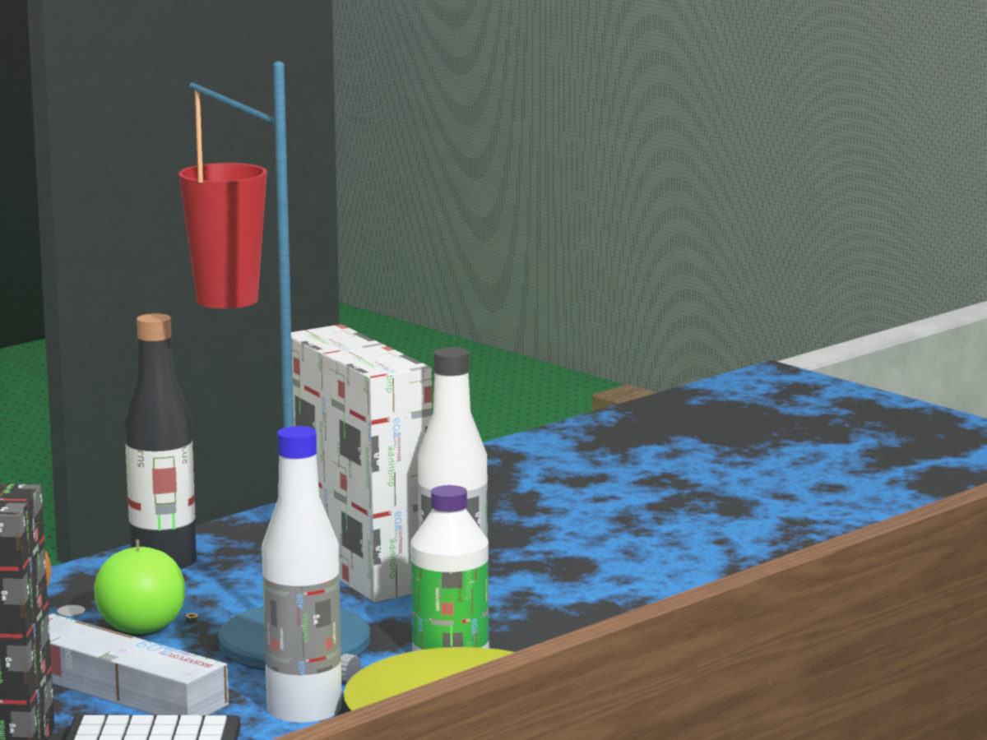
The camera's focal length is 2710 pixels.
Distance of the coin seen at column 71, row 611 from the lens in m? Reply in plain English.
It's about 2.37 m away.
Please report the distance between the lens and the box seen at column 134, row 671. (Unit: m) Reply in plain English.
I'd estimate 2.16 m.
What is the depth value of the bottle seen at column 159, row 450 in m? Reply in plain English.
2.44 m, roughly.
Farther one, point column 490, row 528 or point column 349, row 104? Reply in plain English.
Point column 349, row 104 is deeper.
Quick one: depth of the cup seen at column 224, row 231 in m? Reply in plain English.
About 2.30 m from the camera.
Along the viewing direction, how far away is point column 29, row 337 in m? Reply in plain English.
Roughly 6.26 m from the viewpoint.
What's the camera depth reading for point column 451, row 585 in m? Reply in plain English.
That's 2.22 m.
